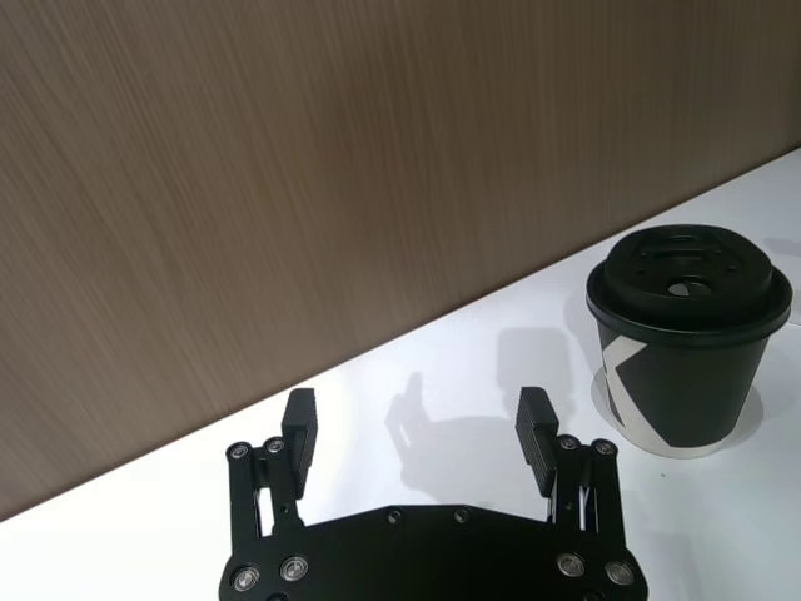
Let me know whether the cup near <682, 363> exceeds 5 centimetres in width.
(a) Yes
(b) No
a
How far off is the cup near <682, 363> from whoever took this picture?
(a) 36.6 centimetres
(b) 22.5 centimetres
b
